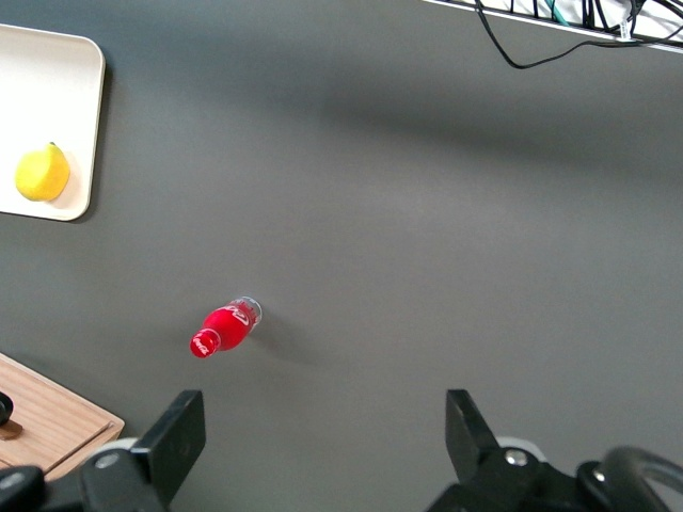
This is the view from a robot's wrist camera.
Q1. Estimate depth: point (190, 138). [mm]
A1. 632

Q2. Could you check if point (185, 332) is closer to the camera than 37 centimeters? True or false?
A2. False

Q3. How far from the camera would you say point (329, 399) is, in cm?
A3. 67.1

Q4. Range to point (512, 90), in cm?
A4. 61.6

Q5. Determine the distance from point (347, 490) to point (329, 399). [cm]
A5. 16.0

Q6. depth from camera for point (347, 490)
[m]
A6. 0.695

